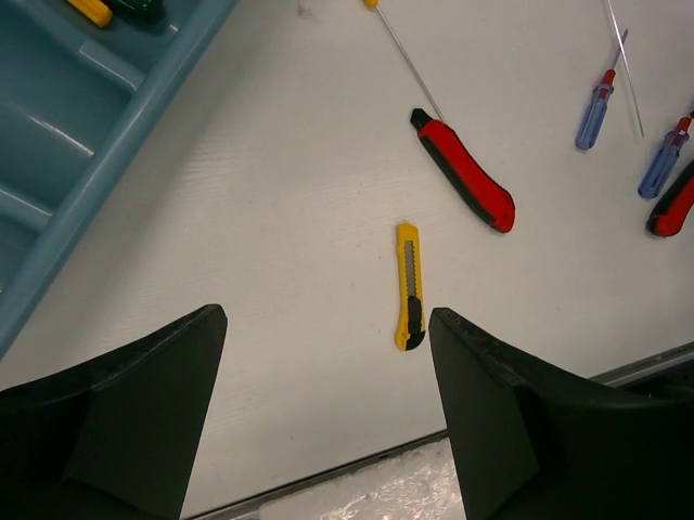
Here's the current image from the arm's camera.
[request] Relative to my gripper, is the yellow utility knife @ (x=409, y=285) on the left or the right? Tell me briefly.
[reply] Confirmed: right.
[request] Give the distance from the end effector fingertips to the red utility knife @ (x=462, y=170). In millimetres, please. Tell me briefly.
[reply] About 328 mm straight-line.
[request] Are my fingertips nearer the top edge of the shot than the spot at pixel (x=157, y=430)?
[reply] Yes.
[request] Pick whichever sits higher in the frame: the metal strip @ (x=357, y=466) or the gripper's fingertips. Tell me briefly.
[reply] In the frame, the gripper's fingertips appear higher than the metal strip @ (x=357, y=466).
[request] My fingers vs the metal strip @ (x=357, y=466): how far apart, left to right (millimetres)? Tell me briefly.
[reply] 20 mm to the right or so.
